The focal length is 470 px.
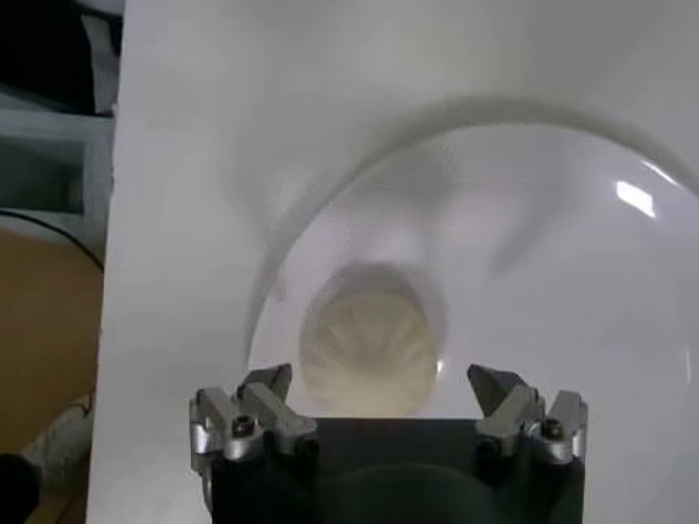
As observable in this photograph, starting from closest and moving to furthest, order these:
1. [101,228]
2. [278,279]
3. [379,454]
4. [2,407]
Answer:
[379,454] < [278,279] < [101,228] < [2,407]

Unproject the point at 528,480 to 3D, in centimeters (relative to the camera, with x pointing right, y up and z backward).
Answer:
(5.3, -6.5, -13.6)

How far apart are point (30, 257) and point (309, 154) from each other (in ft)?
3.396

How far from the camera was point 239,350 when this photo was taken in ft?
0.975

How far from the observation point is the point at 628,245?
0.951ft

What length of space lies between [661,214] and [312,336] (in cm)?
22.8

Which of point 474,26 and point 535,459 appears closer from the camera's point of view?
point 535,459

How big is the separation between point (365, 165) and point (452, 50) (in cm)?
9.2

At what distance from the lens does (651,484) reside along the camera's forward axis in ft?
0.970

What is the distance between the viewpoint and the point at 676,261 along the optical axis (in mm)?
287

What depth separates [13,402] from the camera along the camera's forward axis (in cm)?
107.4

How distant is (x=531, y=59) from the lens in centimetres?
29.5

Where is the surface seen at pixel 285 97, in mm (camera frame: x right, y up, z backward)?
(-40, 104, -296)

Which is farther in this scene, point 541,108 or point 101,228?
point 101,228

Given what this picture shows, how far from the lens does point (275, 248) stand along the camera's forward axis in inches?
11.67

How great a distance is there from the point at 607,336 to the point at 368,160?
19.1cm

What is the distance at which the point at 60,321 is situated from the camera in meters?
1.069

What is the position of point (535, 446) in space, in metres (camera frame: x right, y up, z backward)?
(0.060, -0.059, -0.147)

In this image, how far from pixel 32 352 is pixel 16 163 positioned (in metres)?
0.476

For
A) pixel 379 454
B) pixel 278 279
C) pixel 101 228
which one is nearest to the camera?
pixel 379 454

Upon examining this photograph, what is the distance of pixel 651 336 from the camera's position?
0.294 meters

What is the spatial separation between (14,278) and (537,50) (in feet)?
3.869

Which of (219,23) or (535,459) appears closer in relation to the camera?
(535,459)
